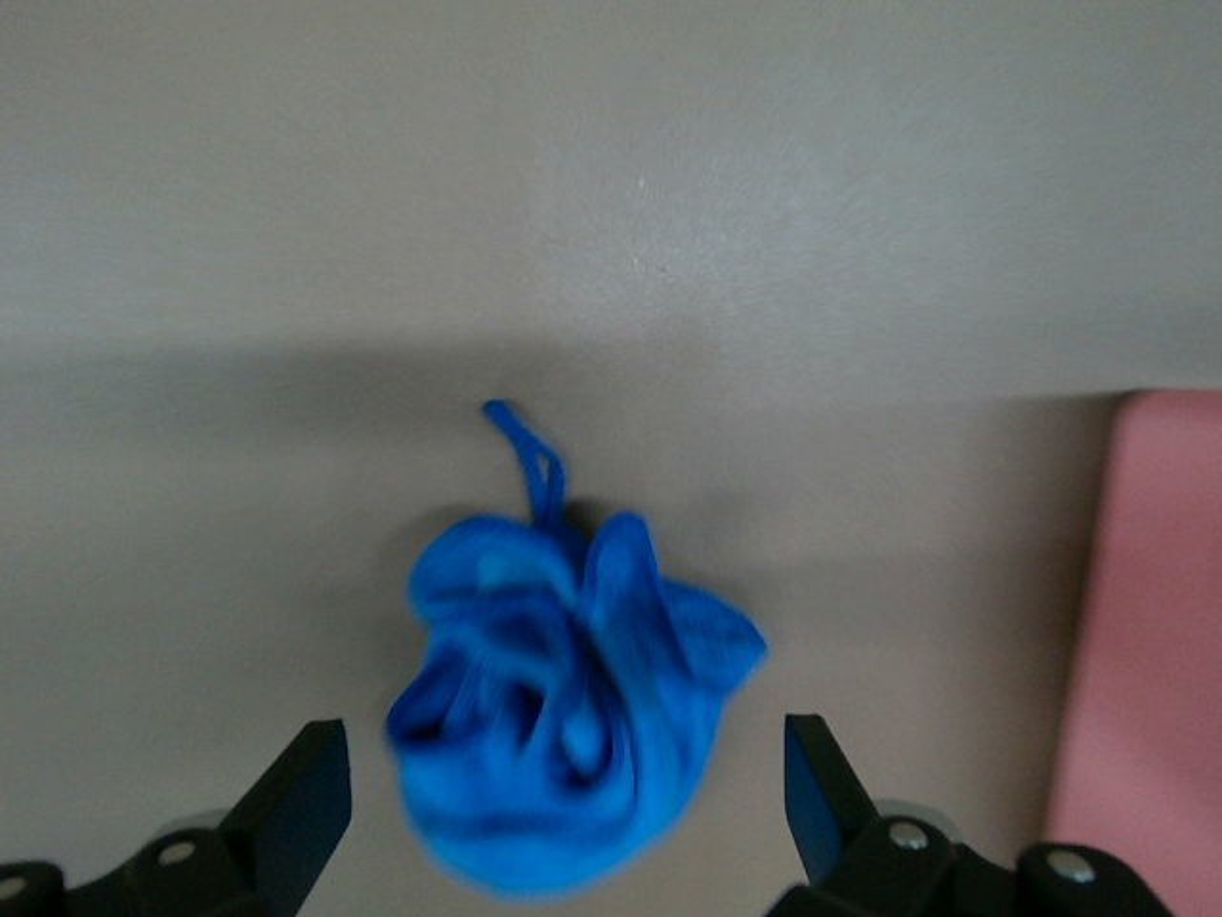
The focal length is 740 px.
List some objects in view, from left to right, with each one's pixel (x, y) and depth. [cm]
1. blue cloth: [564, 707]; 21.3 cm
2. pink box: [1138, 770]; 22.6 cm

